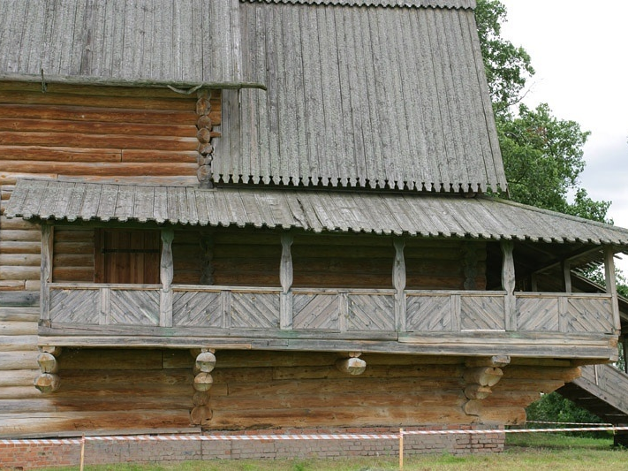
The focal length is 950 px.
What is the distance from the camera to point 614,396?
19698 millimetres

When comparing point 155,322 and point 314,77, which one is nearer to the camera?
point 155,322

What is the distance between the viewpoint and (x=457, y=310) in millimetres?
15869

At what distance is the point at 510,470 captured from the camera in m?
14.8

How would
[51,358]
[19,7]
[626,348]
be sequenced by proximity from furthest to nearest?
[626,348] → [19,7] → [51,358]

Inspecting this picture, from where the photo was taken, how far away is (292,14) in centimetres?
2006

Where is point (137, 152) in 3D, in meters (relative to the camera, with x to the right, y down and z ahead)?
(-3.10, -1.46, 16.71)

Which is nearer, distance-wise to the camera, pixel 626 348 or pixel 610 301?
pixel 610 301

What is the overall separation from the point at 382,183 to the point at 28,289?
6.49 m

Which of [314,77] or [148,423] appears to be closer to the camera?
[148,423]

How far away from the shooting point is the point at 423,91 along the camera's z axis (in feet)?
62.8

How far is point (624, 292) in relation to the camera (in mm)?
29518

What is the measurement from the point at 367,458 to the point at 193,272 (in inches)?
174

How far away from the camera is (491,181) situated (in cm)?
1790

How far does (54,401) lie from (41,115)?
489cm

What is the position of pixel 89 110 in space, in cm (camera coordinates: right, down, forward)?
(-392, -219, 1668)

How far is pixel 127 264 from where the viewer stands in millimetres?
16759

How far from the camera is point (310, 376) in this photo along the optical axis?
1668 centimetres

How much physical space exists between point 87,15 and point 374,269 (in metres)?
7.15

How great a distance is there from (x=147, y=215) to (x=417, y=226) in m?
4.38

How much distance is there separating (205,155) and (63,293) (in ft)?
12.0

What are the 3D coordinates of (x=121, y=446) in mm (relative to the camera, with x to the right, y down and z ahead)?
(-3179, 3486, 15741)

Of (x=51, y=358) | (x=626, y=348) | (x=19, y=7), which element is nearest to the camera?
(x=51, y=358)
